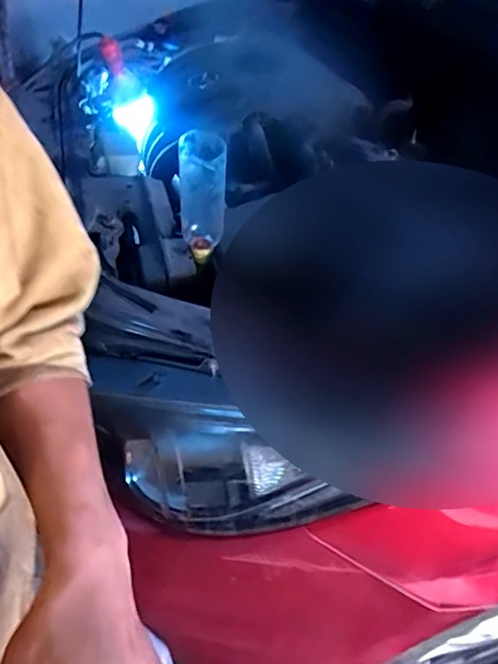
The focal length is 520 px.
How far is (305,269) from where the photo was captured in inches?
38.52

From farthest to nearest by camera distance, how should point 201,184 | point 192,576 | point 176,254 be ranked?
point 176,254 → point 201,184 → point 192,576

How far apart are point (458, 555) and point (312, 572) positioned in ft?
0.504

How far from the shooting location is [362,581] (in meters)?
0.562

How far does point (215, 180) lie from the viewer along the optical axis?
68.3cm

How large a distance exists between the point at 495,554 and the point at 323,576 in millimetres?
179

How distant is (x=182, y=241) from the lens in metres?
0.764

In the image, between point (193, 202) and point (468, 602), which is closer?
point (468, 602)

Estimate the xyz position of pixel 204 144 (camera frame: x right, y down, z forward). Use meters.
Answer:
(-0.058, -0.247, 0.662)

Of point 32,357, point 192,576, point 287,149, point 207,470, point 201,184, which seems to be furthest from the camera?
point 287,149

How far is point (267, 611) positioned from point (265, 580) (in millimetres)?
48

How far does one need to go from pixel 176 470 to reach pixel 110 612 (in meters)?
0.279

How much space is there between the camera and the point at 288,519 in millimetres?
533

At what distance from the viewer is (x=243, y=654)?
657 mm

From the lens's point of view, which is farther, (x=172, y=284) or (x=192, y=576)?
(x=172, y=284)

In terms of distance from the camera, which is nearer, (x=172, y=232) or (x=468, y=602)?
(x=468, y=602)

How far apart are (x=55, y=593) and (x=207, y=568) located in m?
0.347

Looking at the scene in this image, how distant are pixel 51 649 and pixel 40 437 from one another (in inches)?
4.73

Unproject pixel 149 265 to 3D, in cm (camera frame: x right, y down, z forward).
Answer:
(-16.0, -10.8, 82.3)

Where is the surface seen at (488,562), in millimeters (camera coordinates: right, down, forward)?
(248, 238, 555)

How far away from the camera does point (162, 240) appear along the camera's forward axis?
2.569 ft

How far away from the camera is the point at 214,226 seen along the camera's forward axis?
73.6 cm

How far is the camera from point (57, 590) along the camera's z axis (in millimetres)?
275
